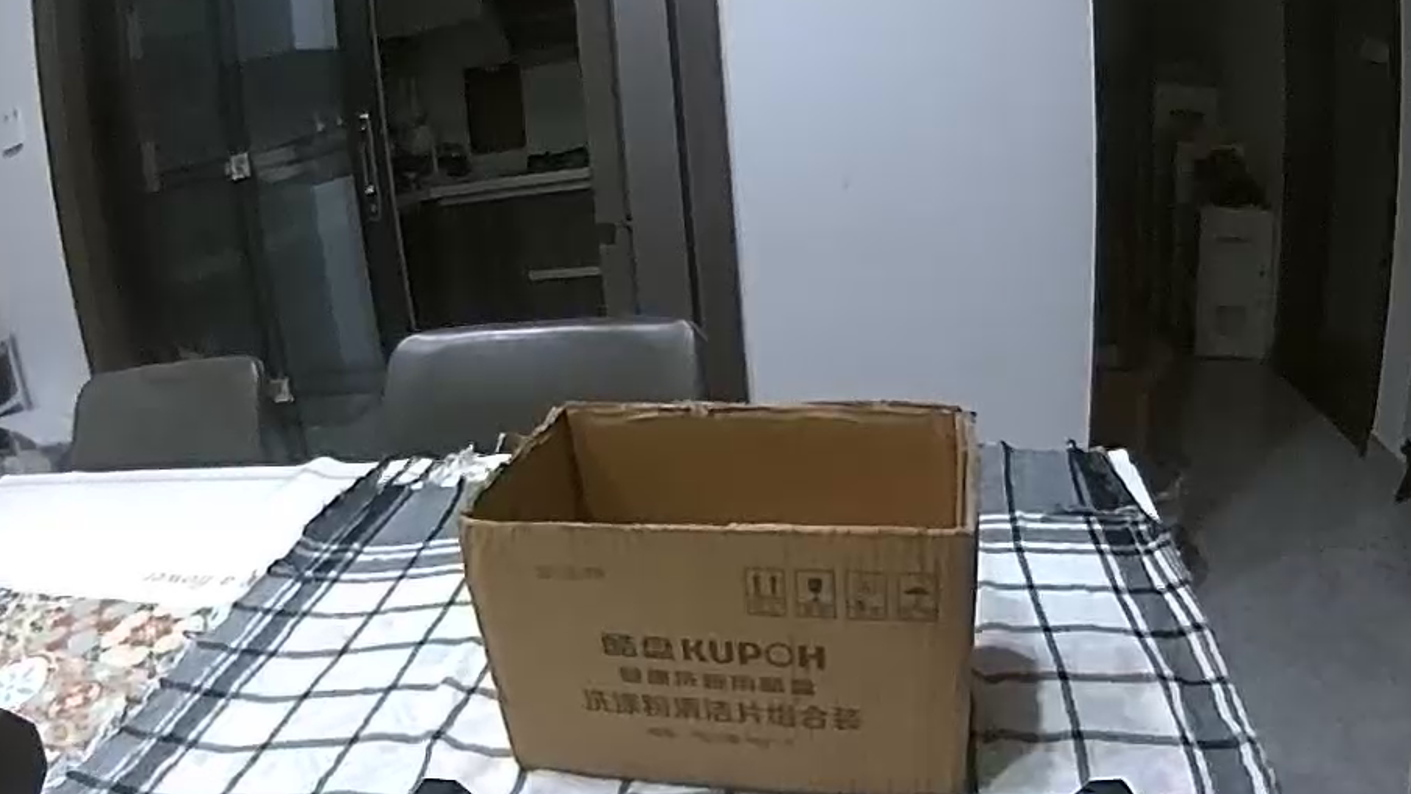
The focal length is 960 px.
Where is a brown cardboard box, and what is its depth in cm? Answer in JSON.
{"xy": [700, 590], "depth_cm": 41.1}
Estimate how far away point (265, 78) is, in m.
1.60
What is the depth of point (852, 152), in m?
1.45
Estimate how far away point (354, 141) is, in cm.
164.4
